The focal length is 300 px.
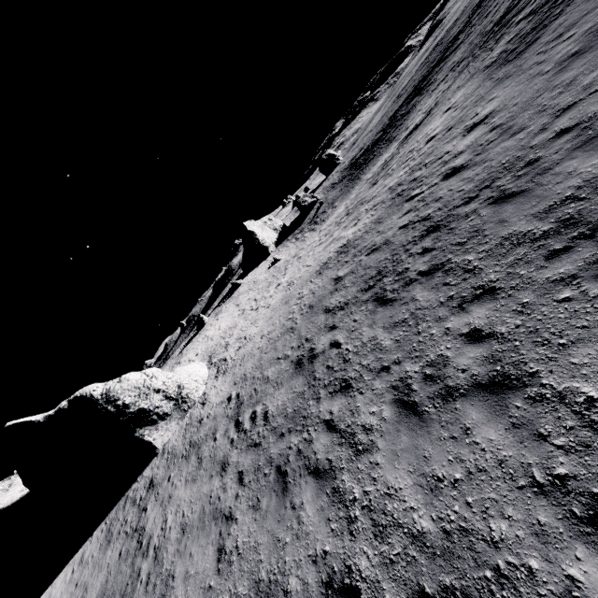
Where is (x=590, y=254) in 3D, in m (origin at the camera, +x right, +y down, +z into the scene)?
(4.75, -0.72, 4.88)

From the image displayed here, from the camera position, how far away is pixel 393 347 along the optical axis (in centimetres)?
757

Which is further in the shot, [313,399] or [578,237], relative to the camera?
[313,399]

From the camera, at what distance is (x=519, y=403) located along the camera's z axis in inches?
173

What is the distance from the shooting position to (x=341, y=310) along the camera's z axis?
11570mm

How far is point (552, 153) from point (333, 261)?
11.3m

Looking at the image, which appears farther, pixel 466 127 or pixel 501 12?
pixel 501 12

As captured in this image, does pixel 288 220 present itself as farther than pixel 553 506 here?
Yes

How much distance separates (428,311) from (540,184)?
3.78 m

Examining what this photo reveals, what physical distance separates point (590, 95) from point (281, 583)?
42.2ft

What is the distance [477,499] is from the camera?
4090 millimetres

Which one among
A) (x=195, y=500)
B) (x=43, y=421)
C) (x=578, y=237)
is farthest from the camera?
(x=43, y=421)

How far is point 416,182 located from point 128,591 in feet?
64.6

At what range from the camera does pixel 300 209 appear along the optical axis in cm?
5869

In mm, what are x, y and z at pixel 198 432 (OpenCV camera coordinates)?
(-5128, 6798, 15266)

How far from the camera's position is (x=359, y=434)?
663 centimetres

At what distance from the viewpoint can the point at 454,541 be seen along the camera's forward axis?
4.01m

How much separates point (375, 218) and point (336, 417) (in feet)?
38.9

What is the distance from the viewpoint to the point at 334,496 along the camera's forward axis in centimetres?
611

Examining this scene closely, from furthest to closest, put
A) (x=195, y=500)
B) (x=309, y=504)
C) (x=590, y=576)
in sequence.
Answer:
(x=195, y=500), (x=309, y=504), (x=590, y=576)

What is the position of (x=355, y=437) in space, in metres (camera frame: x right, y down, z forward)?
(1.26, 3.10, 6.67)

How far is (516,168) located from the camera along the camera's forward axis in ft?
26.2

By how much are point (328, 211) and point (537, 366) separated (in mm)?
44322
